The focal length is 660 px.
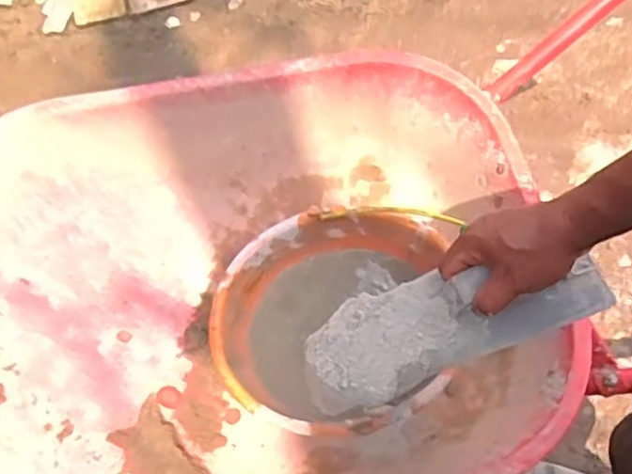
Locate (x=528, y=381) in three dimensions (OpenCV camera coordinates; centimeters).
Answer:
(26.7, 18.2, 82.5)

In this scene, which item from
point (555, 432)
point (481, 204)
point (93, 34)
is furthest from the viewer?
point (93, 34)

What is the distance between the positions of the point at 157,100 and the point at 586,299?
63.1 centimetres

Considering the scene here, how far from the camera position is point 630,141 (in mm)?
1334

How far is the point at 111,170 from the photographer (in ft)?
3.28

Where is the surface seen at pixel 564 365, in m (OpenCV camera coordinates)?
(0.301, 0.155, 0.791)

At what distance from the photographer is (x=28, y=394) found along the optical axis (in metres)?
0.84

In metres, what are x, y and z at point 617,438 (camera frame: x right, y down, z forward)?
(0.370, 0.248, 0.801)

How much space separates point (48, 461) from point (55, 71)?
1.07m

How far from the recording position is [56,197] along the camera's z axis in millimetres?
960

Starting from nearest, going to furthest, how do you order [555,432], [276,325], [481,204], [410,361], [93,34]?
[410,361] → [555,432] → [276,325] → [481,204] → [93,34]

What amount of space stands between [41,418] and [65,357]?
8.5cm

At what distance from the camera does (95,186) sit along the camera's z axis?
38.92 inches

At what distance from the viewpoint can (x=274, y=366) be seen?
81.3cm

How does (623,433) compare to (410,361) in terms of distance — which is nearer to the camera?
(410,361)

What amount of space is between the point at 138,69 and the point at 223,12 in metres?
0.25

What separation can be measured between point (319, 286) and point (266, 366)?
5.04 inches

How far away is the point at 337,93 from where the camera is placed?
3.204 ft

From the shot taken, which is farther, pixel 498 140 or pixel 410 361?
pixel 498 140

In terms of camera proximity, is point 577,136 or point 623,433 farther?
point 577,136

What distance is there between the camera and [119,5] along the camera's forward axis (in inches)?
66.07

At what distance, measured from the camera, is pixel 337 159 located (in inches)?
41.42

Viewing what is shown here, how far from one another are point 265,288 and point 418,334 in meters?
0.34
